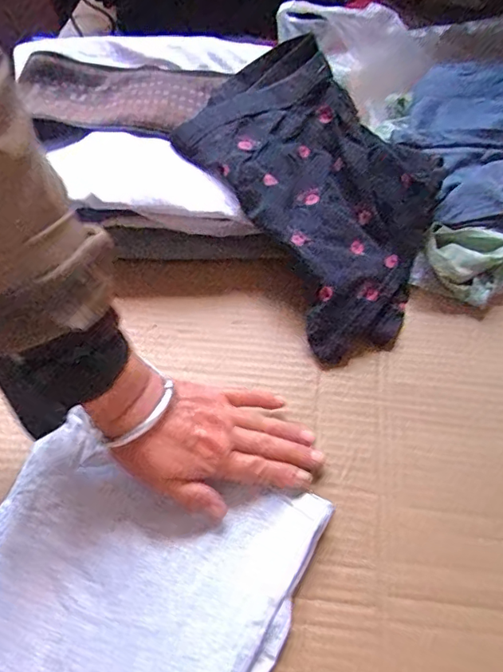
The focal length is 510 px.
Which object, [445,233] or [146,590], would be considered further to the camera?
[445,233]

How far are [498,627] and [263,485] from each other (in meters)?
0.18

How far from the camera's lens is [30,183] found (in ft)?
0.88

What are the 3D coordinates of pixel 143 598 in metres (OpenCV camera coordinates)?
(-0.072, 0.174, 0.337)

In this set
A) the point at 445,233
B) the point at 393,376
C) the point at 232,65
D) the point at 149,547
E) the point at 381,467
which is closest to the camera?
the point at 149,547

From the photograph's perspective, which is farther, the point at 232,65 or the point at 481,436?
the point at 232,65

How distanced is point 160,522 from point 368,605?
0.506 feet

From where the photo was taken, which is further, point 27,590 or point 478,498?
point 478,498

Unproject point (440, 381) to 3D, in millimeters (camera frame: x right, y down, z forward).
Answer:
(159, 39, 429)

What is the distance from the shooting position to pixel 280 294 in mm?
455

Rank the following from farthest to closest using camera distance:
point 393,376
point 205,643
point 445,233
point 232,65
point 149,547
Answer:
point 232,65 > point 445,233 > point 393,376 > point 149,547 > point 205,643

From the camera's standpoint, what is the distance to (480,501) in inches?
14.90

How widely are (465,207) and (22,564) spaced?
487 millimetres

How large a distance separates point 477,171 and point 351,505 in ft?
1.20

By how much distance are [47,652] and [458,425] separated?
332 millimetres

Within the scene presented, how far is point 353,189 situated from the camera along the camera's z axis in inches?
19.67

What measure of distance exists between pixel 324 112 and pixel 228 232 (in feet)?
0.54

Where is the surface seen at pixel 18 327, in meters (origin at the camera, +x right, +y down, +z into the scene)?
(-0.132, -0.005, 0.291)

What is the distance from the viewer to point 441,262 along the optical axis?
1.510ft

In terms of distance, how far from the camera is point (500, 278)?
46.6 cm

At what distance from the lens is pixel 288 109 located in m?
0.51

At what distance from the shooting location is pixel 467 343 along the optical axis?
450 mm

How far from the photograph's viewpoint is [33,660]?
1.046ft
